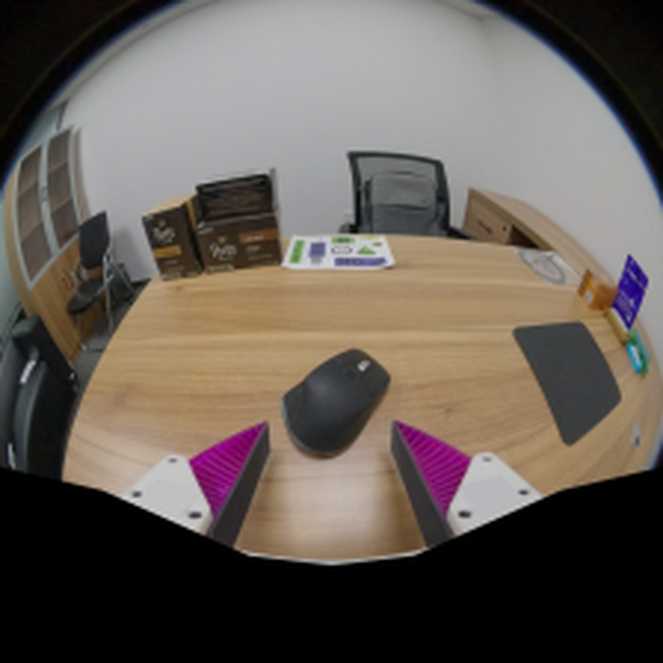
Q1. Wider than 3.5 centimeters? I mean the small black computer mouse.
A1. Yes

